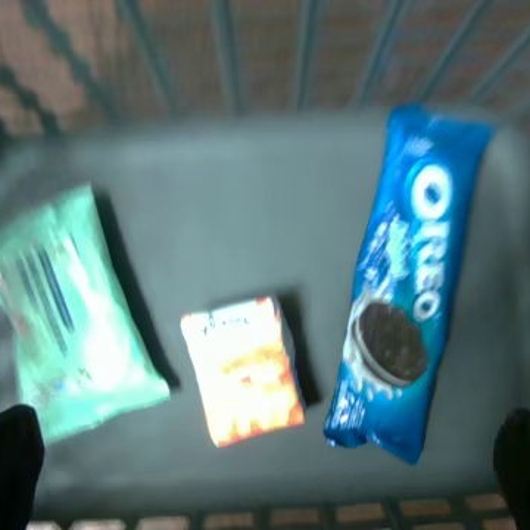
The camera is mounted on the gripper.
To pick up the small flat-sided orange box, how wide is it across? Answer in m. Number only. -> 0.052
What is the length of the long glossy blue Oreo pack at its widest or tallest, whichever is longer? Answer in m. Number only. -> 0.196
distance from camera to the long glossy blue Oreo pack? Answer in m. Number only. -> 0.275
Would a 0.078m slot accommodate the long glossy blue Oreo pack widthwise? Answer yes or no. -> yes
Estimate how far the long glossy blue Oreo pack at x=407, y=280 lies from the crinkly mint-green packet at x=64, y=318 in the physical scene. Answer in m. Number only. -> 0.196
